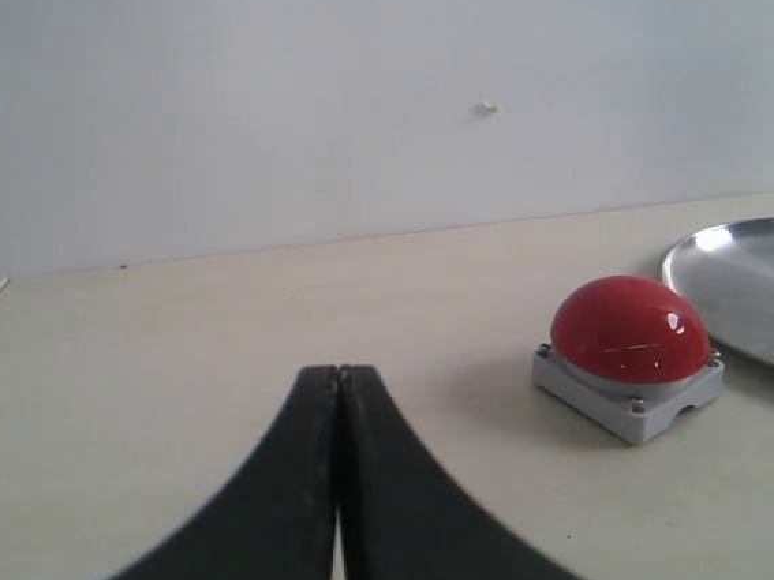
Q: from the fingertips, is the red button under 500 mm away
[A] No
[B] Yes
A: B
